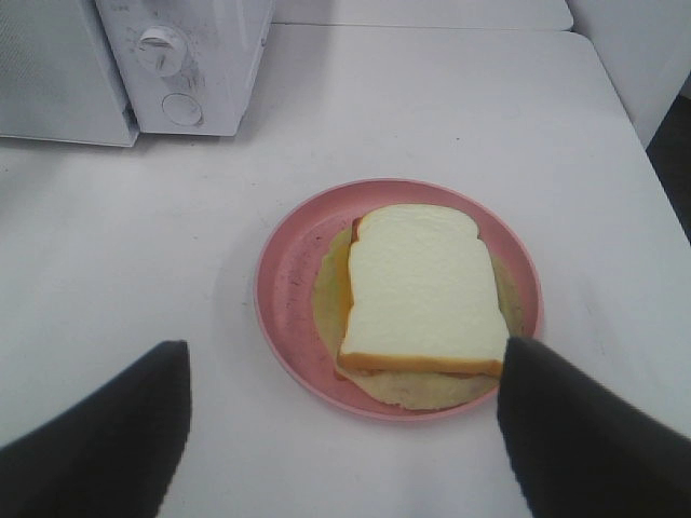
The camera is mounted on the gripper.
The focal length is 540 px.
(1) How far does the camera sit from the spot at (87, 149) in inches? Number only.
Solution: 20.9
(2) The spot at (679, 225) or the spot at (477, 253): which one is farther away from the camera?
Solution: spot at (679, 225)
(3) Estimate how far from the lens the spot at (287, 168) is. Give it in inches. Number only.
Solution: 20.3
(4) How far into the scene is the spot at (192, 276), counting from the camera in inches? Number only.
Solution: 17.0
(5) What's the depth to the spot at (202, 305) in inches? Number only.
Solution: 16.3
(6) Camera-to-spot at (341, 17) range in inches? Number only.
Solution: 27.5
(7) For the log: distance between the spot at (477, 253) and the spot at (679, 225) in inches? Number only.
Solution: 8.6
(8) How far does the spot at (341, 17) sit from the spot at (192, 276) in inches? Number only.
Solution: 16.9
